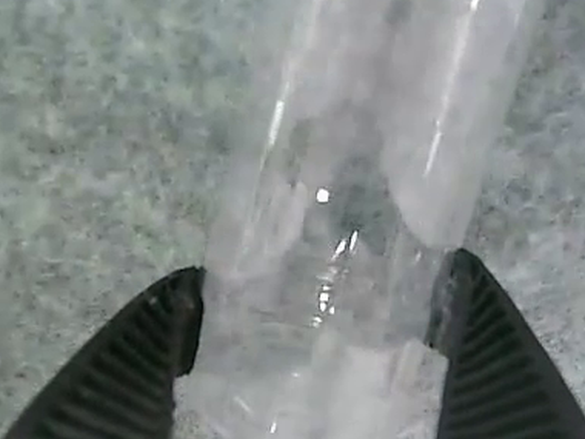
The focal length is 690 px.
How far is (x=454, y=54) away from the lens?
0.12 metres

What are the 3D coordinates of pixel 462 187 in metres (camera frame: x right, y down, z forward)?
(0.032, -0.006, 0.130)

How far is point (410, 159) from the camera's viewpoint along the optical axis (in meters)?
0.12

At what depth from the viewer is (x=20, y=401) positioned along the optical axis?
0.15m

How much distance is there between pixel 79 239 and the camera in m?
0.14

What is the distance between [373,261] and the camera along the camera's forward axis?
131mm

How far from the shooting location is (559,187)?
0.14m

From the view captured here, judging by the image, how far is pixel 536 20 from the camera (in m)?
0.12

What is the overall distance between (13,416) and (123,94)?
0.07 metres

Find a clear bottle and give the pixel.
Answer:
(376, 145)

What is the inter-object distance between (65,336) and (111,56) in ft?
0.20

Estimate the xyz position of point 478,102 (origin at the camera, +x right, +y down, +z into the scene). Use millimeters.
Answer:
(34, -21, 123)

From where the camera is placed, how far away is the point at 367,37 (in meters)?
0.12

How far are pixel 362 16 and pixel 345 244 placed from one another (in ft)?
0.14

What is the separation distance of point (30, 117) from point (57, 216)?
2.0 centimetres
